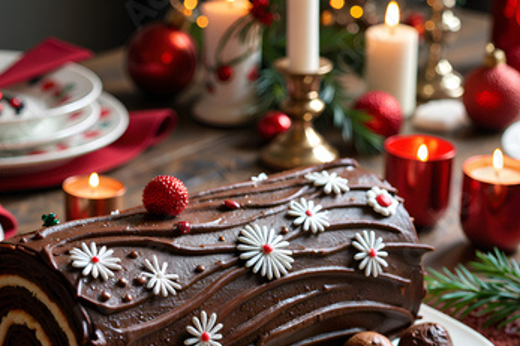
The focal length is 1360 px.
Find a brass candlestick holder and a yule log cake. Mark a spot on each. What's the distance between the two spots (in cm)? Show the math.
Brass candlestick holder: pixel (301, 122), depth ≈ 112.3 cm
Yule log cake: pixel (183, 304), depth ≈ 79.0 cm
Gap in the image plane ≈ 17.5 cm
Depth gap = 112.3 - 79.0 = 33.3 cm
Total distance = sqrt(gap in the image plane^2 + depth gap^2) = sqrt(17.5^2 + 33.3^2) = 37.6 cm
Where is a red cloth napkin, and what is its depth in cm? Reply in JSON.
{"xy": [87, 164], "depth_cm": 112.2}
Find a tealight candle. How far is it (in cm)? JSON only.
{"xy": [498, 201], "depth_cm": 98.1}
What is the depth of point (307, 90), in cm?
110.7
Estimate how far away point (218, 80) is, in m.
1.206
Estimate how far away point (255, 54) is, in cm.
119.7
